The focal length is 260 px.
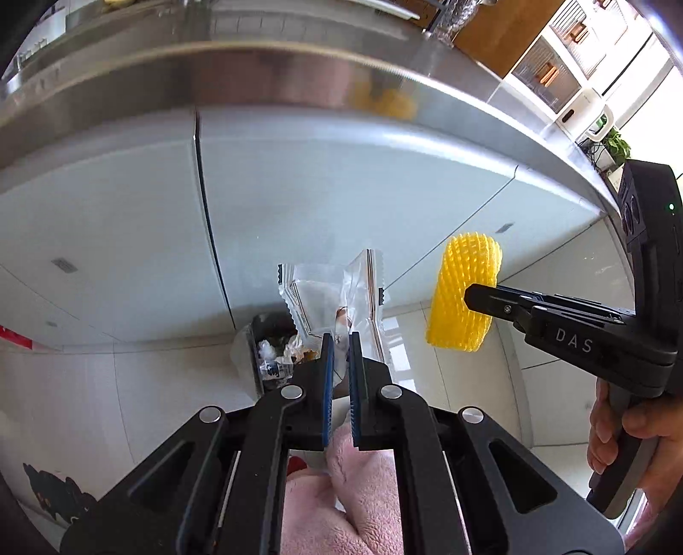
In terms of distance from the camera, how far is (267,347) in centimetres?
59.3

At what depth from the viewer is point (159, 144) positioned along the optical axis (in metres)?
0.14

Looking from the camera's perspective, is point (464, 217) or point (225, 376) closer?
point (464, 217)

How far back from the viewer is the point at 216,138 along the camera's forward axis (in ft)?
0.50

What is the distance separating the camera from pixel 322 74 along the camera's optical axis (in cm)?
11.1

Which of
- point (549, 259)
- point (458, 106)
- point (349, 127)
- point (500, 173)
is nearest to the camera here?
point (458, 106)

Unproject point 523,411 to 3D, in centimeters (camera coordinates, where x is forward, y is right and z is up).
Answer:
(95.0, 91.2, -68.1)

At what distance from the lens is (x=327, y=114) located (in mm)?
162

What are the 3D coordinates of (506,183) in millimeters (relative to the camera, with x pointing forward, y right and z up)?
(296, 227, 127)

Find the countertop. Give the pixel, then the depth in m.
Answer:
(299, 63), 0.102 m

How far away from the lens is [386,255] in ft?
1.45

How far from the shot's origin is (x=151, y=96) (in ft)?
0.28

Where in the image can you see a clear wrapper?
(328, 289)

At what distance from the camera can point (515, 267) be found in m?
0.87

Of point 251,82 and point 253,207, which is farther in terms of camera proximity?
point 253,207

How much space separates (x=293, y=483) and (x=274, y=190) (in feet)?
1.93

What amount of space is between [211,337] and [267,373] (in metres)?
0.28

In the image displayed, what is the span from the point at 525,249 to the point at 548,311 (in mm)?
749

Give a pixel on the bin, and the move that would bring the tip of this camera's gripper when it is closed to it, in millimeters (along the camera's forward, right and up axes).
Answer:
(264,354), offset (454, -182, -152)

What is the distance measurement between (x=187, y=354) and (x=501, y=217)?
0.88 m
